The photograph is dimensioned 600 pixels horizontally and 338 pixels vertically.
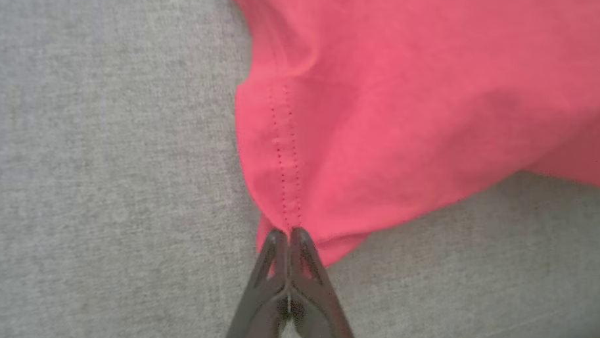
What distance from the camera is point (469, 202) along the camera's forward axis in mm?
142

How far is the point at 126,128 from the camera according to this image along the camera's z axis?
11.4 centimetres

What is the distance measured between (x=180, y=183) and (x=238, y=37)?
0.07 meters

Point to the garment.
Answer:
(425, 90)

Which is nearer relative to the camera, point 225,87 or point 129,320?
point 129,320

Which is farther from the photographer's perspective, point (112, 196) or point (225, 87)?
point (225, 87)

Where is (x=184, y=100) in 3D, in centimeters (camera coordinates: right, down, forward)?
(-4.3, -2.6, 12.3)

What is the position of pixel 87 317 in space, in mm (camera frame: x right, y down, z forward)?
(-69, 48, 95)

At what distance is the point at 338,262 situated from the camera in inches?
4.74

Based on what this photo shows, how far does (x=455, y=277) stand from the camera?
0.436 feet

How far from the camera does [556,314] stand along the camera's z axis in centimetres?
14.4

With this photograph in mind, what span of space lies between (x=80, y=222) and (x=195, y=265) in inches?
1.59

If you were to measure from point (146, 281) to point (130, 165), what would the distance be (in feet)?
0.13

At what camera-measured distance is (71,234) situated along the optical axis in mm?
100

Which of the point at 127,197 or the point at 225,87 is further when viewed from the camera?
the point at 225,87

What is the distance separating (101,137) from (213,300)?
0.228 ft

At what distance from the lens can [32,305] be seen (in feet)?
0.30

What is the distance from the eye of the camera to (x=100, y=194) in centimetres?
10.6
